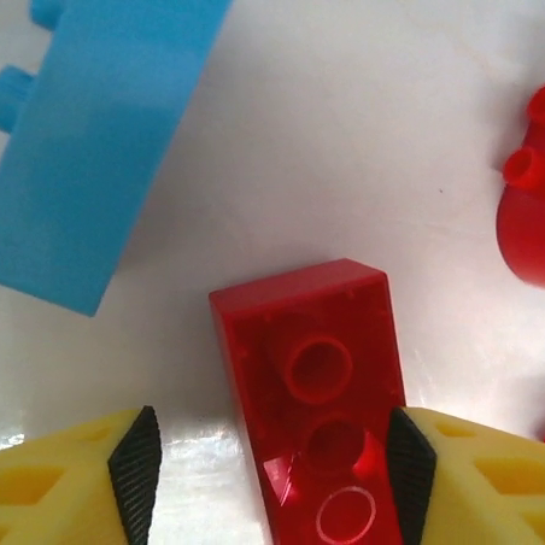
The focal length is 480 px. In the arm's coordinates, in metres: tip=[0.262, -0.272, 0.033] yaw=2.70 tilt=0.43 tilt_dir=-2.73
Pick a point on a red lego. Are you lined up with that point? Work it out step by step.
Red lego: pixel (318, 388)
Where the gripper would land: (272, 431)
Offset right in the picture: about 0.006 m
Offset up in the picture: about 0.011 m
Picture right, in the arm's axes = (cos(yaw), sin(yaw)) = (cos(2.70), sin(2.70)) = (-0.904, 0.427)
Picture up, in the arm's axes = (-sin(yaw), cos(yaw)) = (-0.427, -0.904)
Move = offset right * picture right + offset up * picture up = 0.006 * (-0.904, 0.427) + 0.011 * (-0.427, -0.904) = (-0.010, -0.007) m
Goal = tip + move = (0.262, -0.272) + (-0.010, -0.007) = (0.252, -0.279) m
Length of the move = sqrt((-0.010)^2 + (-0.007)^2) = 0.012 m
Lined up (within 0.02 m)? 0.012 < 0.02, so yes
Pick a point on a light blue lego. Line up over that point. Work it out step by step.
Light blue lego: pixel (97, 124)
Where the gripper would land: (272, 431)
Offset right in the picture: about -0.029 m
Offset up in the picture: about 0.056 m
Picture right, in the arm's axes = (cos(yaw), sin(yaw)) = (cos(2.70), sin(2.70)) = (-0.904, 0.427)
Picture up, in the arm's axes = (-sin(yaw), cos(yaw)) = (-0.427, -0.904)
Move = offset right * picture right + offset up * picture up = -0.029 * (-0.904, 0.427) + 0.056 * (-0.427, -0.904) = (0.002, -0.063) m
Goal = tip + move = (0.262, -0.272) + (0.002, -0.063) = (0.264, -0.335) m
Length of the move = sqrt(0.002^2 + (-0.063)^2) = 0.063 m
Lined up before moving (within 0.02 m)? 0.063 >= 0.02, so no
